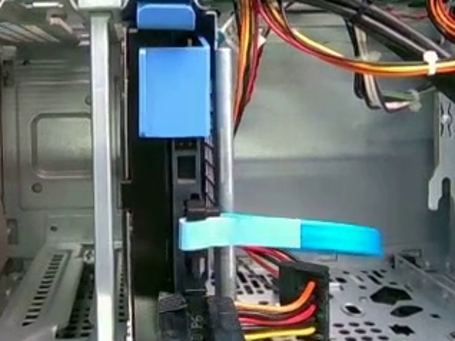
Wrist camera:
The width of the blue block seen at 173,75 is 2.1 cm.
